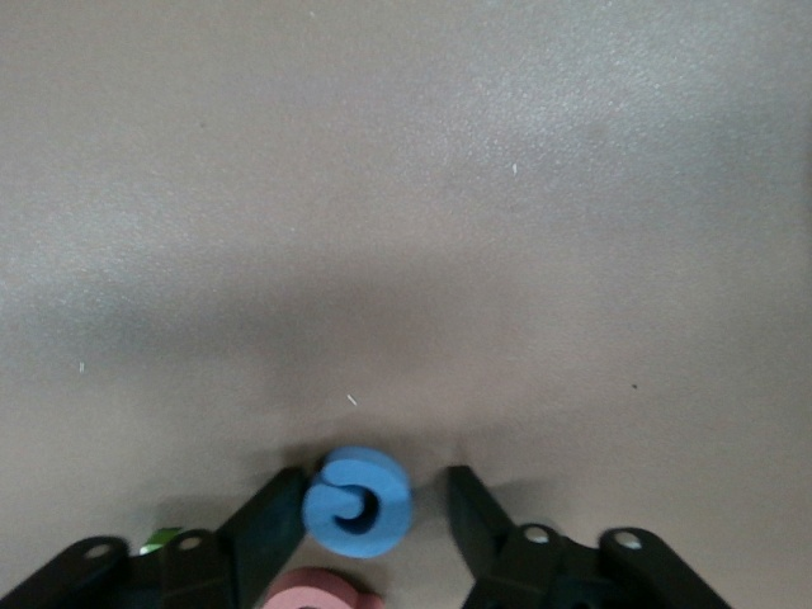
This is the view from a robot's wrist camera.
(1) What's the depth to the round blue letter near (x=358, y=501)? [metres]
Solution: About 0.143 m.
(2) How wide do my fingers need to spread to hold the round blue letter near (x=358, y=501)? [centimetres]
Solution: About 3.2 cm.
